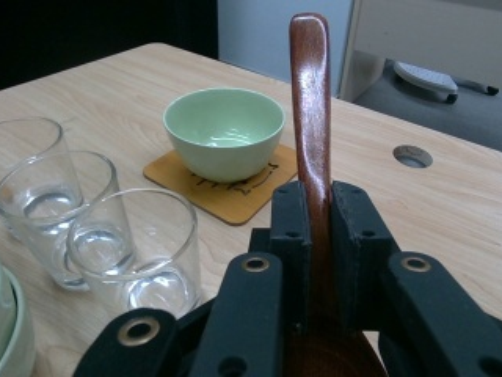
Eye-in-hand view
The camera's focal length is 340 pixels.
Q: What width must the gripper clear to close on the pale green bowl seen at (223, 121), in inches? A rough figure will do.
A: I'd estimate 4 inches.
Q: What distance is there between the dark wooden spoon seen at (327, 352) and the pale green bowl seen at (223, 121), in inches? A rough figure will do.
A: ~14 inches
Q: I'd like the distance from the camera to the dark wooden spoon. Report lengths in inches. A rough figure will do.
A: It's roughly 3 inches from the lens.
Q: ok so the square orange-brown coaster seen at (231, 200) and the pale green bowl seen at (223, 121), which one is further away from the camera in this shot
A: The pale green bowl is deeper.
